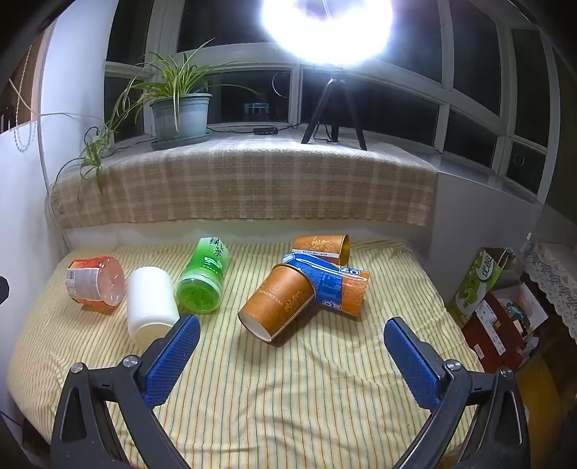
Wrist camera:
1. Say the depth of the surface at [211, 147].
Approx. 35.6 centimetres
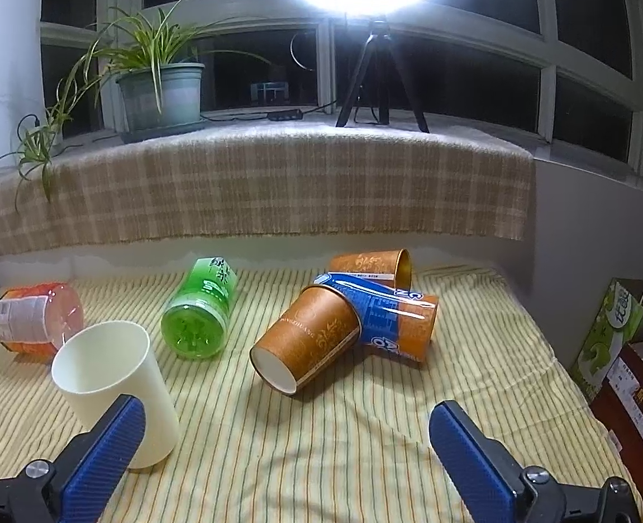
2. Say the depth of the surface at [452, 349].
Approx. 33.6 centimetres
